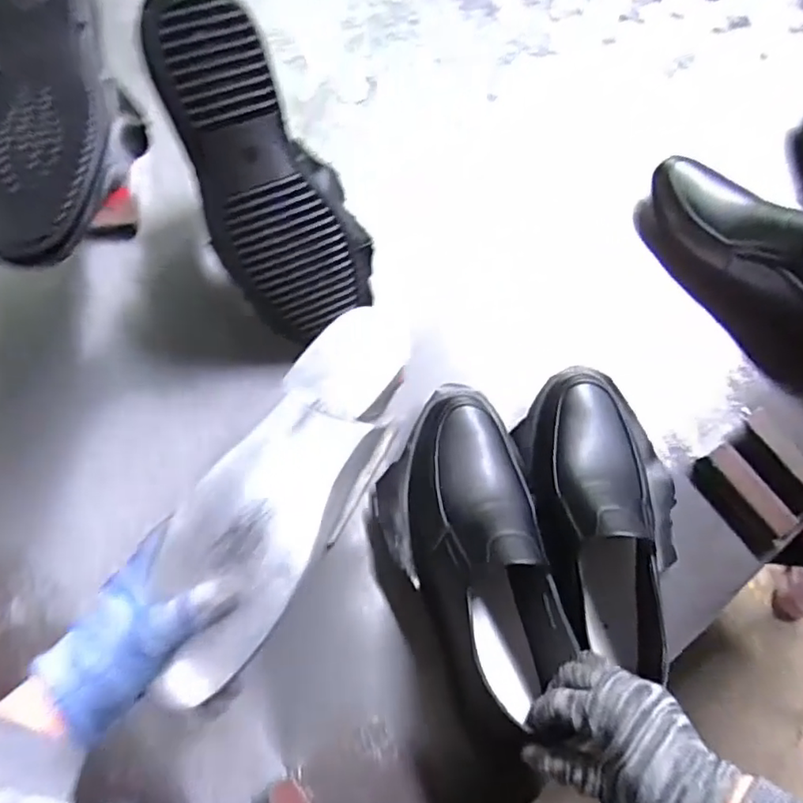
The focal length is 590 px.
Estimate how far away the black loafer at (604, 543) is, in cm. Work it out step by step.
Opposite edges: (570, 368), (659, 683)
Physical size ≈ 29.3 cm
Size in the image = sqrt((659 - 570)^2 + (683 - 368)^2) = 327 px
Distance from the camera = focal length * physical size / size in the image = 590 * 29.3 / 327 = 52.9 cm
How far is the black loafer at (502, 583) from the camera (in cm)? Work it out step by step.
Opposite edges: (430, 402), (530, 707)
Physical size ≈ 27.7 cm
Size in the image = sqrt((530 - 430)^2 + (707 - 402)^2) = 321 px
Distance from the camera = focal length * physical size / size in the image = 590 * 27.7 / 321 = 50.9 cm
